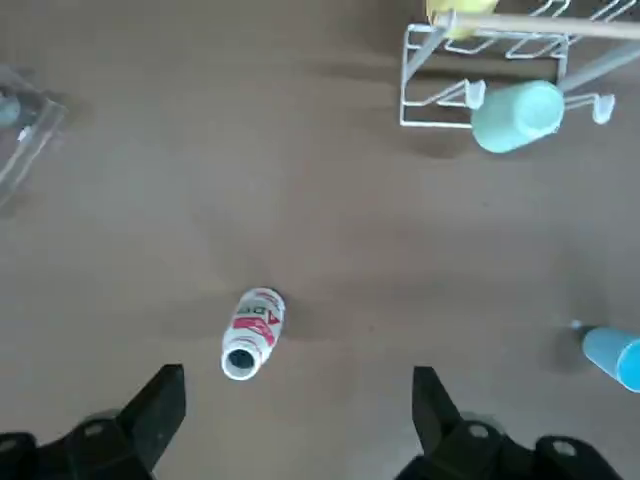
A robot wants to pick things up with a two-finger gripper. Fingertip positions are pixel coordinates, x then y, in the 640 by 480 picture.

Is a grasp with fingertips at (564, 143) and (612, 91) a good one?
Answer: Yes

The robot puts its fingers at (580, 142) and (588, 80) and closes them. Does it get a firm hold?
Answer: Yes

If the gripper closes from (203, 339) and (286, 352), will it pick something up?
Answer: Yes

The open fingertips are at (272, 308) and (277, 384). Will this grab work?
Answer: No

